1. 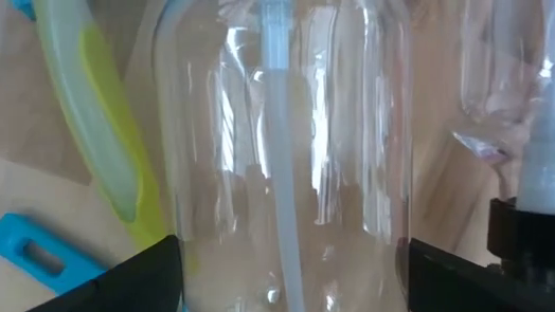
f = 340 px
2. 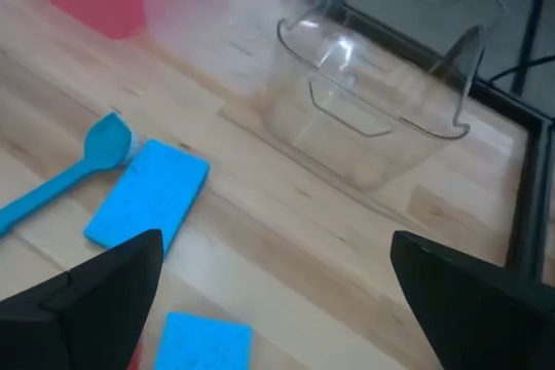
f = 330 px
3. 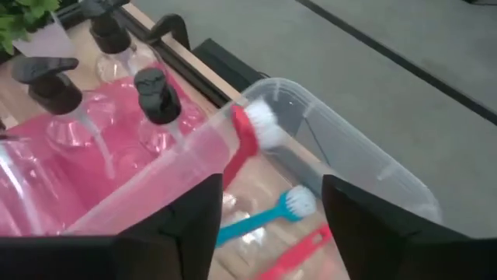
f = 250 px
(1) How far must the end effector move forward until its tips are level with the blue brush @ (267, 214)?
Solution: around 170 mm
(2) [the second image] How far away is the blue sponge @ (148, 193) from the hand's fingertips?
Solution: around 218 mm
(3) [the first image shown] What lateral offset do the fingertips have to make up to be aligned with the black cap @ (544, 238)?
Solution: right: 86 mm
